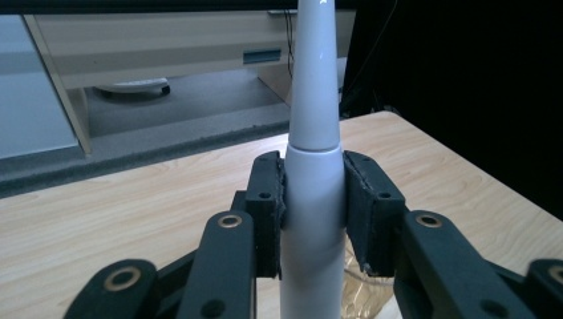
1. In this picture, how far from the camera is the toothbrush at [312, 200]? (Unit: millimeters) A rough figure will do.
92 mm
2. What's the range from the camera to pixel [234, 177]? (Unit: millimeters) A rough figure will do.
444 mm
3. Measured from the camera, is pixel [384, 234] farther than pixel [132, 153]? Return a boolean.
False
